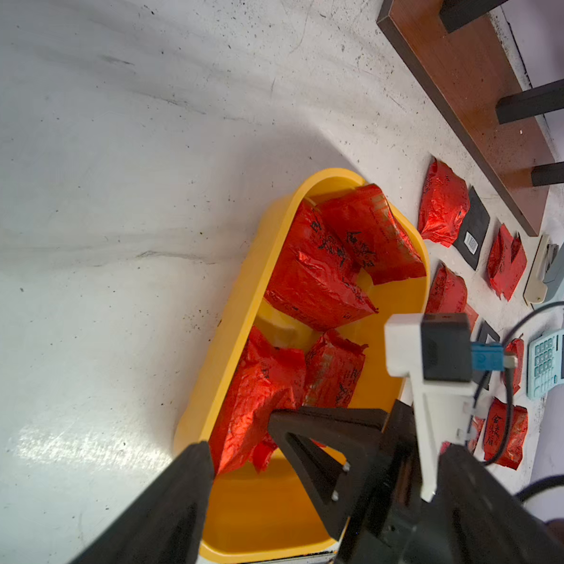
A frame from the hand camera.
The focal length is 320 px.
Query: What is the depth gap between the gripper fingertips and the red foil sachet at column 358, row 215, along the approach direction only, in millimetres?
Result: 183 millimetres
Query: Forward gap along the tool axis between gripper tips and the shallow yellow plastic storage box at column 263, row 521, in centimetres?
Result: 7.0 centimetres
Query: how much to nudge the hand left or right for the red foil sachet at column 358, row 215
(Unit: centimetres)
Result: right 2.2 centimetres
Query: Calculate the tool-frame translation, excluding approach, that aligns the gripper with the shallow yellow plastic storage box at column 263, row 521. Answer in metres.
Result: left 0.048 metres; down 0.159 metres
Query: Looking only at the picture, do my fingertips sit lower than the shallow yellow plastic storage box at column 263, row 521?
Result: no
